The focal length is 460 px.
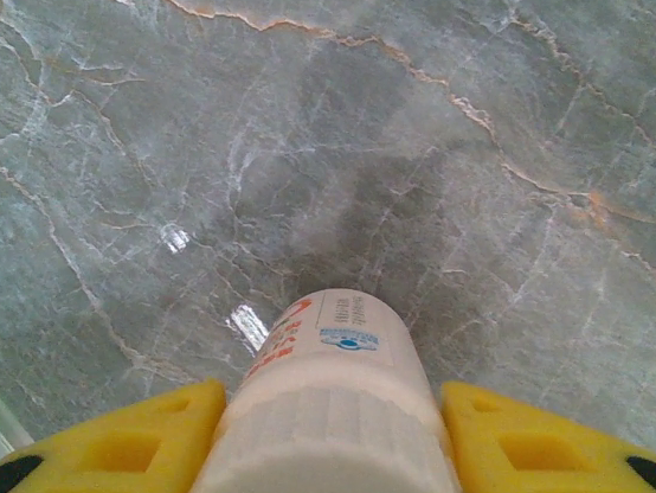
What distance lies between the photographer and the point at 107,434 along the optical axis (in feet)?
0.233

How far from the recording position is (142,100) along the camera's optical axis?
140 mm

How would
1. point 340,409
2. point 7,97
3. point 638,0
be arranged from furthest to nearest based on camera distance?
point 7,97
point 638,0
point 340,409

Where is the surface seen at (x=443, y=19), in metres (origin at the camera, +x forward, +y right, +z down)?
(0.125, 0.032, -0.063)

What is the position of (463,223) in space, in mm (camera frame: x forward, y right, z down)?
(131, 38, -7)

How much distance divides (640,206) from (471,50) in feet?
0.205

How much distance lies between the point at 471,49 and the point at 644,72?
45 mm

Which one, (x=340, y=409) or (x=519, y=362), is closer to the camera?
(x=340, y=409)

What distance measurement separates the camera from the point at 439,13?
125 mm

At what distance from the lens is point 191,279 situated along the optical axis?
0.471 ft

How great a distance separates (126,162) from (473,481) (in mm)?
127

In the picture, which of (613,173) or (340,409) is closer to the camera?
(340,409)

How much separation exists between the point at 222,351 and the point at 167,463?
3.22 inches

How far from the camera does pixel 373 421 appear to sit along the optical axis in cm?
6.6

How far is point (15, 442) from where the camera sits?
158mm

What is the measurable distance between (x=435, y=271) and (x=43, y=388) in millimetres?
134

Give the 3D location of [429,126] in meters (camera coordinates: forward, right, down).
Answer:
(0.129, 0.028, -0.034)

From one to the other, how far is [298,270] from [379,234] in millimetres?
26

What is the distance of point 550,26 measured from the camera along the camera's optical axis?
0.121 m

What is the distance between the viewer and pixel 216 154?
0.138 metres

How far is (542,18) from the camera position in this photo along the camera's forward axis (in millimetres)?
121

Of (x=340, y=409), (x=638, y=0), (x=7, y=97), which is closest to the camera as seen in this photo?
(x=340, y=409)
